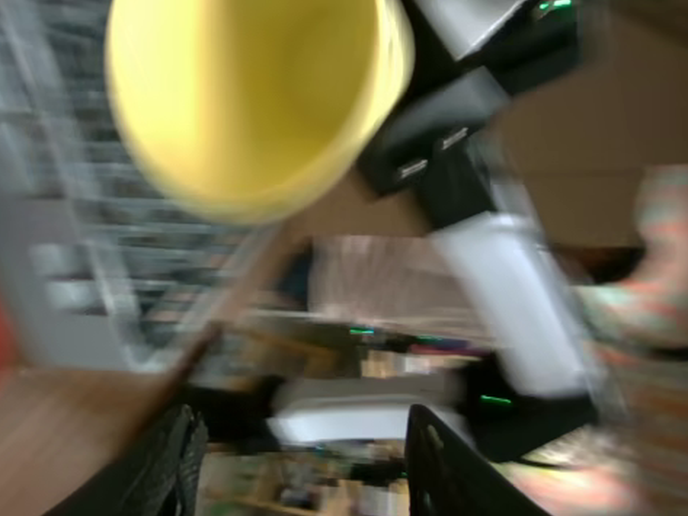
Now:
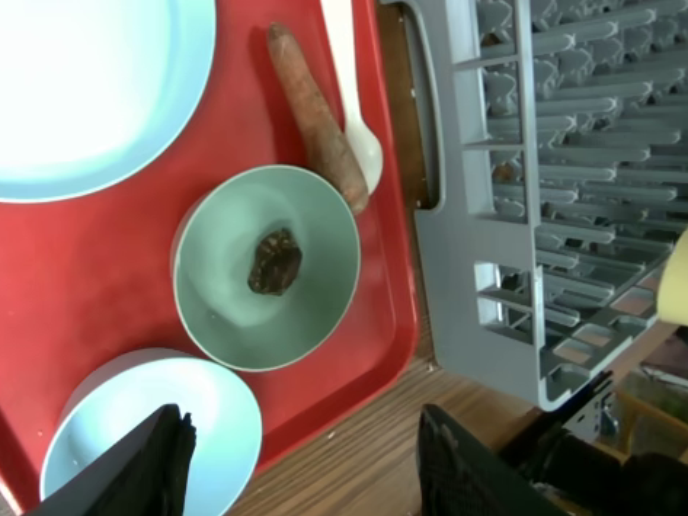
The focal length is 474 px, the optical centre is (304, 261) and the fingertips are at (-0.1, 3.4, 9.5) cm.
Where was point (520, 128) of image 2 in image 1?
[28, 97]
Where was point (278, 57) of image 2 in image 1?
out of view
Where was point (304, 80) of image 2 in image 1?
out of view
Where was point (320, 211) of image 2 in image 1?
out of view
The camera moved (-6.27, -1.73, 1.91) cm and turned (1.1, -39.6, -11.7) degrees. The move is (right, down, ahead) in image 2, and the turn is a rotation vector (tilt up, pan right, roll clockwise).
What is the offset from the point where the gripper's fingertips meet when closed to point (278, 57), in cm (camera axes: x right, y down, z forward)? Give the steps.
In image 1: out of view, so can't triangulate
Depth by eye ≈ 27.7 cm
Right of the camera = (x - centre x) × depth / focal length = (278 - 304) × 27.7 / 474 = -1.5 cm
Down from the camera = (y - centre y) × depth / focal length = (57 - 261) × 27.7 / 474 = -11.9 cm
Offset = (right, down, depth) - fingertips = (-1.5, -11.9, 27.7) - (-0.1, 3.4, 9.5) = (-1.4, -15.3, 18.2) cm
Between the fingers? no
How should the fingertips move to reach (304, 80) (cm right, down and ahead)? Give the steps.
In image 1: out of view, so can't triangulate
Depth by eye ≈ 28.2 cm
Right of the camera = (x - centre x) × depth / focal length = (304 - 304) × 28.2 / 474 = 0.0 cm
Down from the camera = (y - centre y) × depth / focal length = (80 - 261) × 28.2 / 474 = -10.8 cm
Offset = (right, down, depth) - fingertips = (0.0, -10.8, 28.2) - (-0.1, 3.4, 9.5) = (0.1, -14.2, 18.7) cm
Between the fingers? no
